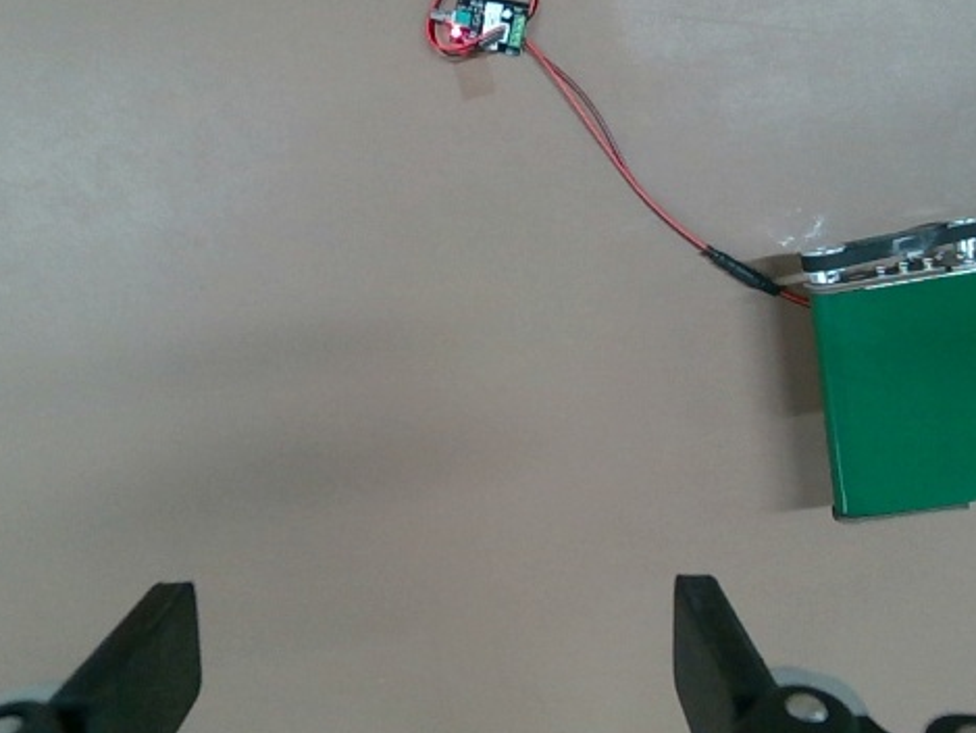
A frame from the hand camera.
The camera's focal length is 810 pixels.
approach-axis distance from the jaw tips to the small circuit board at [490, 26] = 39.8 centimeters
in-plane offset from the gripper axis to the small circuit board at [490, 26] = right: 0.9 centimeters, up: 20.7 centimeters
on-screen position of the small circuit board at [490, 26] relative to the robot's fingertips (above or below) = above
